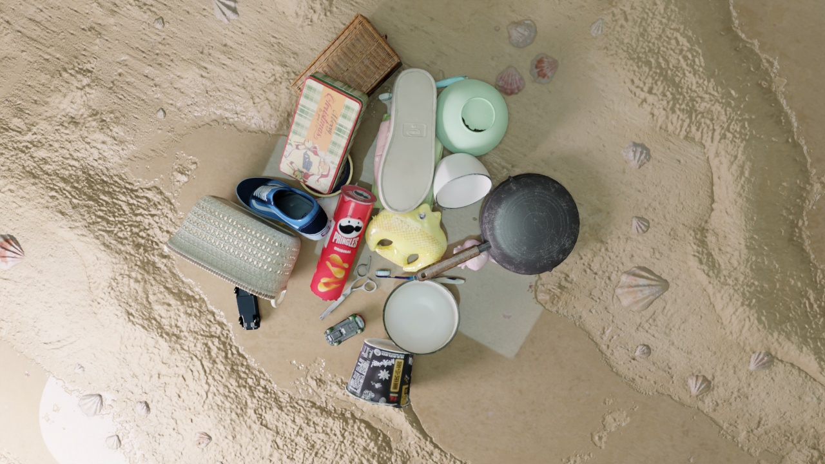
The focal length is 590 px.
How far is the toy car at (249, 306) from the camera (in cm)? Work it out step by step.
Edges: (243, 290), (250, 330)
Actual span: about 8.6 cm
Span in pixels = sqrt((250 - 243)^2 + (330 - 290)^2) = 41 px
Depth = focal length * actual span / span in pixels = 590 * 8.6 / 41 = 123.8 cm
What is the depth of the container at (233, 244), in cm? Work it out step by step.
Edges: (184, 218), (290, 274)
Actual span: about 23.7 cm
Span in pixels = sqrt((290 - 184)^2 + (274 - 218)^2) = 120 px
Depth = focal length * actual span / span in pixels = 590 * 23.7 / 120 = 116.5 cm
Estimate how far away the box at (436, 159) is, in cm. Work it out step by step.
Edges: (383, 115), (382, 208)
Actual span: about 18.7 cm
Span in pixels = sqrt((383 - 382)^2 + (208 - 115)^2) = 93 px
Depth = focal length * actual span / span in pixels = 590 * 18.7 / 93 = 118.6 cm
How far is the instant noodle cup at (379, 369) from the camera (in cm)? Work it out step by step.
Edges: (379, 338), (379, 404)
Actual span: about 13.4 cm
Span in pixels = 404 - 338 = 66 px
Depth = focal length * actual span / span in pixels = 590 * 13.4 / 66 = 119.8 cm
